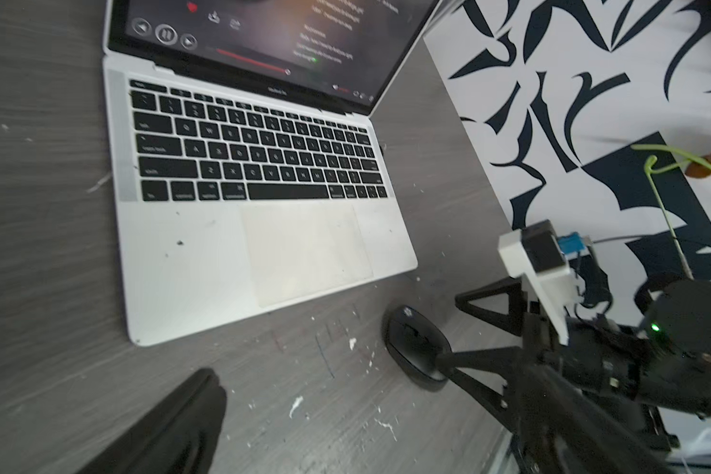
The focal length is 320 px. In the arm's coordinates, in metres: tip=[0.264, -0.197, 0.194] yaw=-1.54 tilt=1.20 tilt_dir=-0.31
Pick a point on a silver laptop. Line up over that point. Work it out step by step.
Silver laptop: pixel (264, 27)
Spot straight below the gripper: (186, 417)
Offset right in the picture: about -0.040 m, after correcting for the viewing angle (in raw pixels, the point is right of the landing spot)
Offset up in the picture: about 0.282 m
Picture right, in the arm's axes = (cos(yaw), sin(yaw)) = (cos(-1.54), sin(-1.54)) = (0.031, -1.000)
Picture up, in the arm's axes = (-sin(yaw), cos(yaw)) = (1.000, 0.031)
Move = offset right * picture right + offset up * picture up = -0.040 * (0.031, -1.000) + 0.282 * (1.000, 0.031) = (0.281, 0.049) m
New position = tip + move = (0.264, -0.197) + (0.281, 0.049) = (0.545, -0.148) m
Length of the move = sqrt(0.281^2 + 0.049^2) = 0.285 m
Lined up before moving (within 0.02 m)? 0.285 >= 0.02, so no
